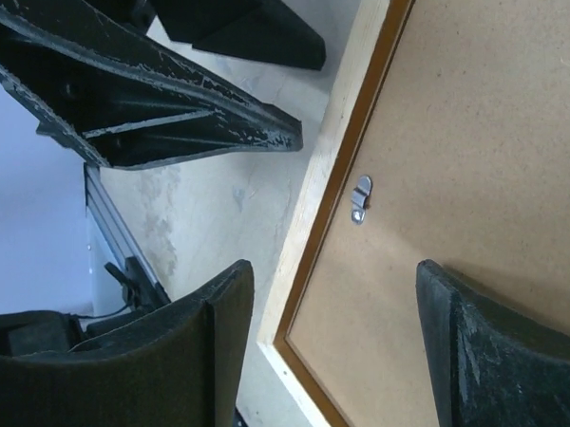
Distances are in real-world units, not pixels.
Length of the straight line joining pixel [78, 11] and pixel [526, 152]? Tell me briefly.
~5.4 inches
how far is pixel [247, 57] from the small metal clip at [360, 199] in real life
Answer in a sentence.
That's roughly 3.3 inches.
